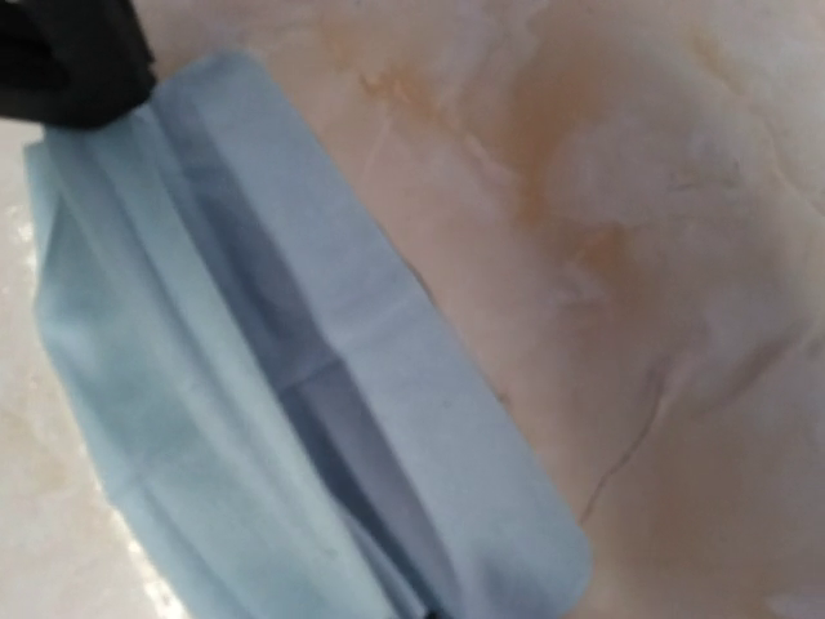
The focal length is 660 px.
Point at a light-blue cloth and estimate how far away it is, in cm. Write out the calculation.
Position in the image: (307, 454)
Edges: (112, 500), (423, 293)
Size in pixels = √((423 - 112)² + (500 - 293)²) = 374 px
Real size ≈ 7.1 cm
Distance from the camera = focal length · real size / size in pixels = 660 · 7.1 / 374 = 12.5 cm
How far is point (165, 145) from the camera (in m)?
0.130
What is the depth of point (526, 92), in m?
0.136
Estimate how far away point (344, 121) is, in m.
0.133
